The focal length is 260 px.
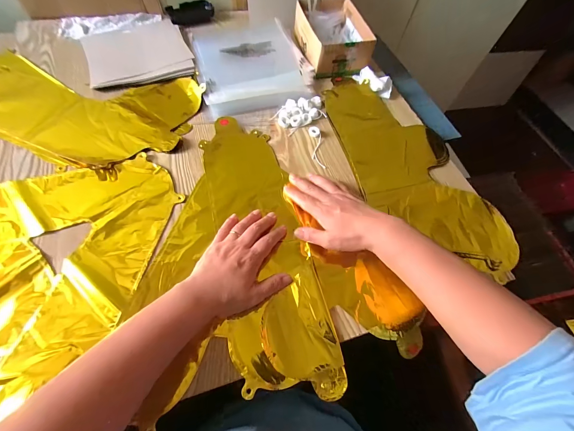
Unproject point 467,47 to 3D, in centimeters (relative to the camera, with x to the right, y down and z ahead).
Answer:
(84.9, -79.1, 121.9)

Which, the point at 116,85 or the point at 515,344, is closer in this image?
the point at 515,344

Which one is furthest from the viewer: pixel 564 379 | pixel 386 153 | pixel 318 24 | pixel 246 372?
pixel 318 24

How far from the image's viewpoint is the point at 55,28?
595 millimetres

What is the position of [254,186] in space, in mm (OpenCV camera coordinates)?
(-53, -47, 423)

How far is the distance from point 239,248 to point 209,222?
8.3 cm

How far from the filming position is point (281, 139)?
477 millimetres

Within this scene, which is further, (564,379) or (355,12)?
(355,12)

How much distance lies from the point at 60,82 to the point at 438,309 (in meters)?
0.751

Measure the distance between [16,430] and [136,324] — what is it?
0.092m

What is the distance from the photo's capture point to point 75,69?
20.95 inches

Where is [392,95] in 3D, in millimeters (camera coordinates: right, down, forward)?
(227, -259, 558)

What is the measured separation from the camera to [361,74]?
563mm

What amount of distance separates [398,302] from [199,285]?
25.8cm

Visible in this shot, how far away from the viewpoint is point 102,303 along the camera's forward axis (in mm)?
319

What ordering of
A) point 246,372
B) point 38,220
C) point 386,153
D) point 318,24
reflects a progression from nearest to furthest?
point 246,372, point 38,220, point 386,153, point 318,24

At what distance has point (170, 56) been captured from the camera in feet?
1.824

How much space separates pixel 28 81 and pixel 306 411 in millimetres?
782

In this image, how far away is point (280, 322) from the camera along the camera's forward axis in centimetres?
31.7

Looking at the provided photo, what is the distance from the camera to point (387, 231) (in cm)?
31.8

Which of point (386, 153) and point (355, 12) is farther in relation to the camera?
point (355, 12)

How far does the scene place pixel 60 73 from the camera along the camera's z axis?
52.6 cm

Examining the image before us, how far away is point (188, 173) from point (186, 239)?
0.120 m
